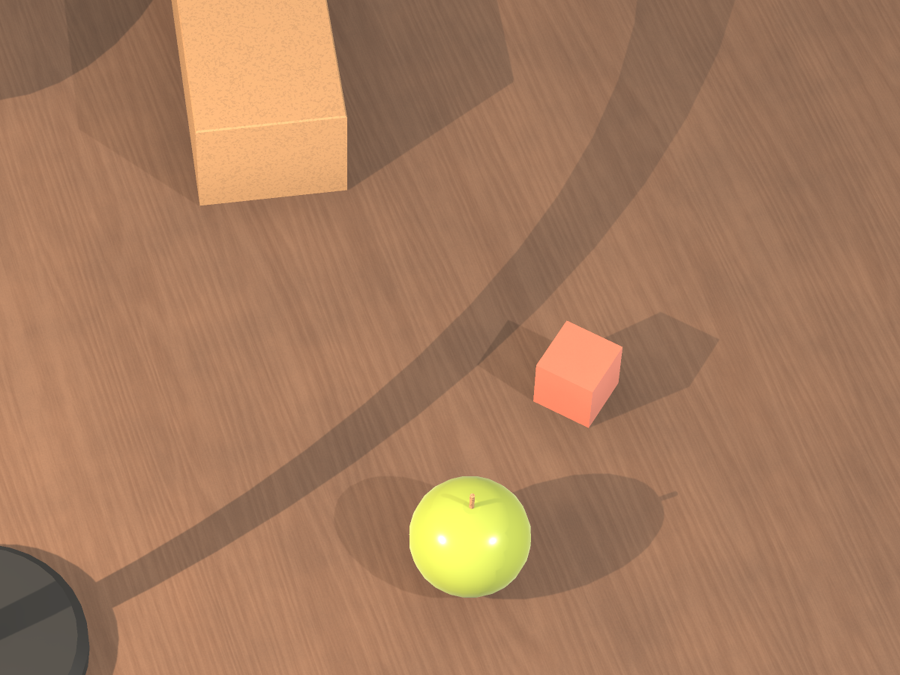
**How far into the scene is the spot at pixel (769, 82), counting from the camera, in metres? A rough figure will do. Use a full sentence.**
The spot at pixel (769, 82) is at a depth of 1.8 m.

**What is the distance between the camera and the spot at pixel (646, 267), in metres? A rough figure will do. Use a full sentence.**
The distance between the camera and the spot at pixel (646, 267) comes out to 1.8 m.

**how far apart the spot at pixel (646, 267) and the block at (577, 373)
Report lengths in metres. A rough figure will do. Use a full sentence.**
The spot at pixel (646, 267) and the block at (577, 373) are 0.1 m apart.

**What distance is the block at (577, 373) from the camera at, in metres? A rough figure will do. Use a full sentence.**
From where the picture was taken, the block at (577, 373) is about 1.7 m away.

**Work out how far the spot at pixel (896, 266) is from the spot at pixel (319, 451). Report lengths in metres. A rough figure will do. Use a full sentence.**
The distance from the spot at pixel (896, 266) to the spot at pixel (319, 451) is 0.3 m.

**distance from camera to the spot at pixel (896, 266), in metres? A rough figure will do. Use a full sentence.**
In camera coordinates, the spot at pixel (896, 266) has a depth of 1.8 m.

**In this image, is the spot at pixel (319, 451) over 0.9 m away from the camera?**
Yes.

